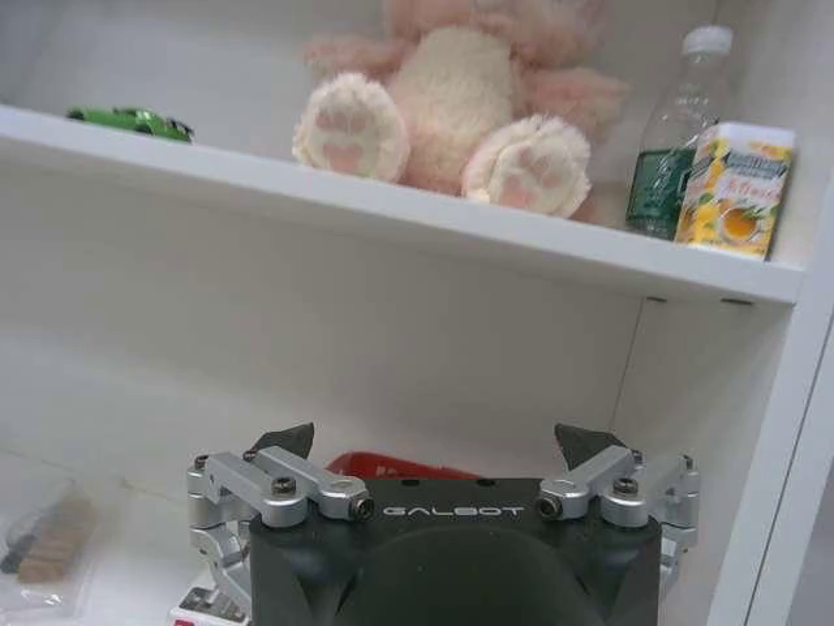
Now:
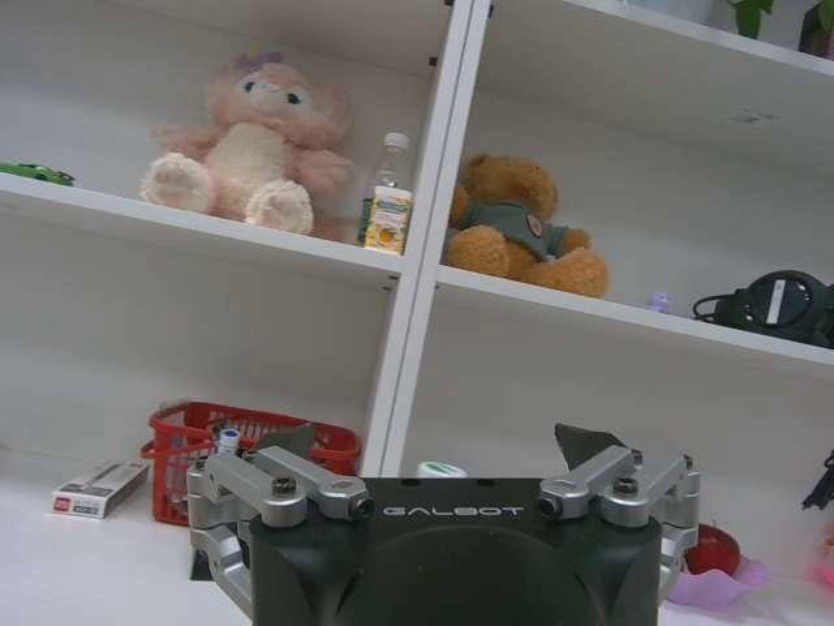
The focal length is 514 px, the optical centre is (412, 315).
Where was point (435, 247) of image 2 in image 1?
out of view
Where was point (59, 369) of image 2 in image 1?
[184, 392]
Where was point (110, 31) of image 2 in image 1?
out of view
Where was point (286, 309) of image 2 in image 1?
[484, 322]
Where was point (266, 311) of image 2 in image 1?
[455, 323]
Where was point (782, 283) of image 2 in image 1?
out of view
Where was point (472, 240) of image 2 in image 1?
out of view
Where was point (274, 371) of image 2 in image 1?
[464, 411]
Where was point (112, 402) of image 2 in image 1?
[249, 440]
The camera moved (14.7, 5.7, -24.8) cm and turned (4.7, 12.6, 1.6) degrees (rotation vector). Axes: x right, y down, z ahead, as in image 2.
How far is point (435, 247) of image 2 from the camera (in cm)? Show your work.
Same point in image 1: out of view, so can't triangulate
Depth by eye ≈ 55.1 cm
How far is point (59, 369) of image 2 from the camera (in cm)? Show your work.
Same point in image 1: (184, 392)
Lens distortion: small
Without the rotation = (184, 392) rotated by (-4.7, -12.6, -1.6) degrees = (29, 459)
Shift in y = 459 − 369 = 90 px
Pixels from centre = 459 − 315 = 144 px
Depth = (focal length × move down − pixels from centre × move ahead) / shift = (514 × 5.7 − 144 × (-24.8)) / 90 = (2929.8 − (-3571.2)) / 90 = 6501 / 90 = 72.2 cm
